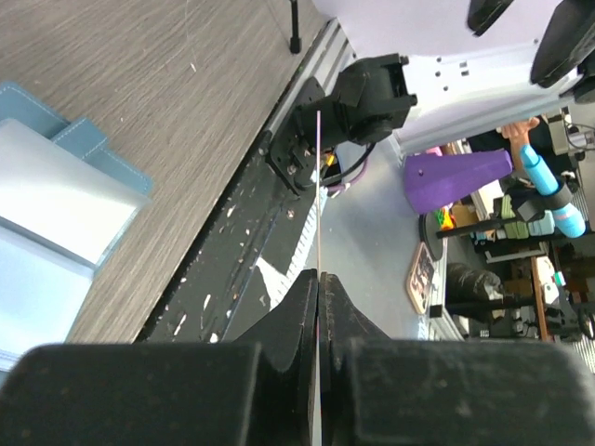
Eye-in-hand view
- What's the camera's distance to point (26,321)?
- 23 cm
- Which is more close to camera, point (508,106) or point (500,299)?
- point (508,106)
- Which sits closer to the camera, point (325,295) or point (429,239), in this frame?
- point (325,295)
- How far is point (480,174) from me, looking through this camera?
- 76 cm
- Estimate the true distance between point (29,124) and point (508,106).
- 73 cm
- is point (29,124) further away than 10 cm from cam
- yes
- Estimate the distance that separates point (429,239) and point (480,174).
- 17 cm
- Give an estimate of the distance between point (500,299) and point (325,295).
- 348 cm
